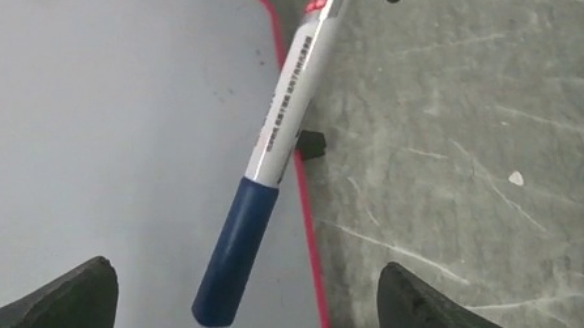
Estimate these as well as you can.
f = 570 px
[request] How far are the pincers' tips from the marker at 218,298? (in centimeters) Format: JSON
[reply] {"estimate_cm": 1.0}
